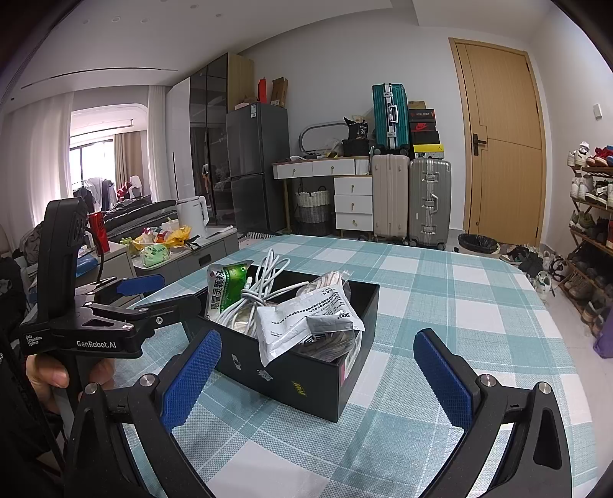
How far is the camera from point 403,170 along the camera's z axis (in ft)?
5.474

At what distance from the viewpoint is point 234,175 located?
2.408 m

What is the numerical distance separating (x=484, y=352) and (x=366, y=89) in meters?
2.527

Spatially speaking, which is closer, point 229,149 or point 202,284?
point 202,284

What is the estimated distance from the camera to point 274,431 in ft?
0.513

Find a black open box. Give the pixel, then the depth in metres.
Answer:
(291, 379), 0.162 metres

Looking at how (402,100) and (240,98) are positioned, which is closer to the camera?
(402,100)

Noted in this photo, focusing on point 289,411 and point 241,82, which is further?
point 241,82

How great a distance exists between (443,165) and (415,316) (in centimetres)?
166.8

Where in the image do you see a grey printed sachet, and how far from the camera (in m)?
(303,326), 0.157 m

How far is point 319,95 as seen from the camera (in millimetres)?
2080

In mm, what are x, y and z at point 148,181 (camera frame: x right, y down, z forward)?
(-2853, -1415, 3023)

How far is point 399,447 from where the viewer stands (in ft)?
0.440

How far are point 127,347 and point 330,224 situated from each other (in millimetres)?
2225

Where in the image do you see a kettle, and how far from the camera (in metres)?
(192, 216), 1.081 metres

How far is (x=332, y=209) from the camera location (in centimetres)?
223.4

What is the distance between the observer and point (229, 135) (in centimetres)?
222.7

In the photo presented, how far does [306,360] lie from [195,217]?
1.186m

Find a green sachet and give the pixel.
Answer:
[224, 284]

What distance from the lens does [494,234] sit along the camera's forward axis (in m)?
1.872

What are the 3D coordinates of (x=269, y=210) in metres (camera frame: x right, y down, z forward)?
(-0.504, -0.573, 2.368)
